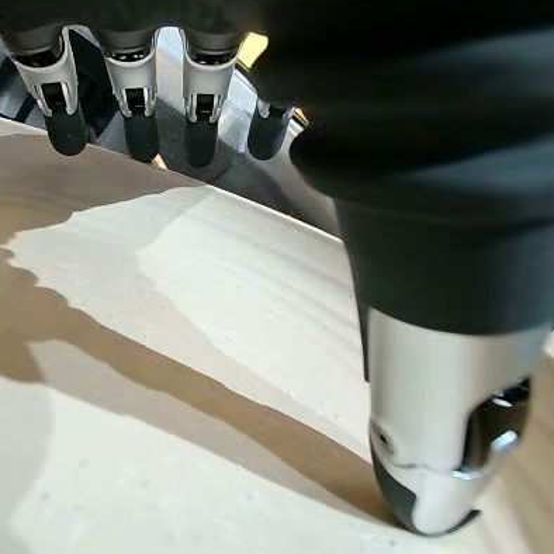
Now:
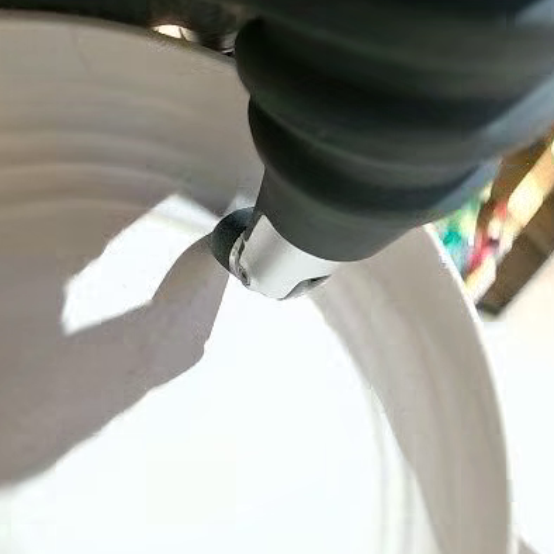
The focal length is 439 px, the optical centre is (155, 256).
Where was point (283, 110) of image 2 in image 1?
on the gripper
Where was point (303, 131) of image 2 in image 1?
on the gripper
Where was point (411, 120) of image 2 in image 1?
on the gripper
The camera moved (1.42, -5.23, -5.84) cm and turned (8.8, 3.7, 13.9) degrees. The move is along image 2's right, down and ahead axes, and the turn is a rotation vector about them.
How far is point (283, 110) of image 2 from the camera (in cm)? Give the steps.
Same point in image 1: it moves with the camera, so can't triangulate
Depth ≈ 7.0 cm
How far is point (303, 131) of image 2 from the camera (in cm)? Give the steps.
Same point in image 1: it moves with the camera, so can't triangulate
Depth ≈ 7.0 cm
